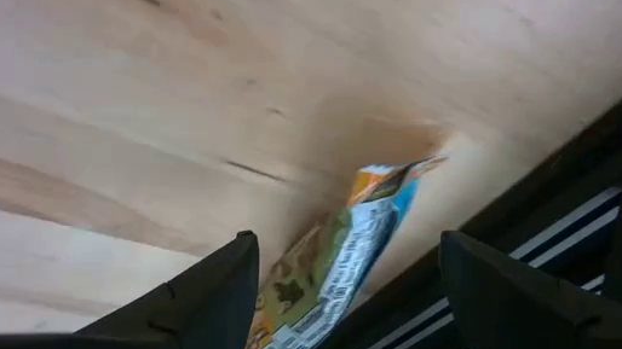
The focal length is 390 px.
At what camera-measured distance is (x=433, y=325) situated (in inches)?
6.71

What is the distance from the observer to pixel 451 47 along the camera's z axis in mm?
98

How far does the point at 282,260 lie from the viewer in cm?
15.0

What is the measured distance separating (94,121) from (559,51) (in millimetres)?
122

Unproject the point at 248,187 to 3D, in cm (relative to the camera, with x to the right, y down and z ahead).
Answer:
(-2.0, 0.4, 12.5)

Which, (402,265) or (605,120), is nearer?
(605,120)

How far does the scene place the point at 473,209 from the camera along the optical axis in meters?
0.143

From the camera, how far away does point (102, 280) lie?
152 millimetres

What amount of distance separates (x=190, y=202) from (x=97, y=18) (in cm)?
5.9

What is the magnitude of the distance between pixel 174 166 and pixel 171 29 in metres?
0.041

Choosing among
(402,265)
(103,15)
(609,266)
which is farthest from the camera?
(402,265)

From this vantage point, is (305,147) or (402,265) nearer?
(305,147)

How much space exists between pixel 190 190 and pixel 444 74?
0.266 feet

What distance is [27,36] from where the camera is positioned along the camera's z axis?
87 mm

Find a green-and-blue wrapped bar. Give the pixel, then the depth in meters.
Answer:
[330, 266], 0.119 meters

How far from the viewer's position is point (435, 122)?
114 millimetres

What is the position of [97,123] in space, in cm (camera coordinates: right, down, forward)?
(-5.5, -1.3, 10.4)

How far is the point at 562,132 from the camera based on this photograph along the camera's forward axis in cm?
12.1
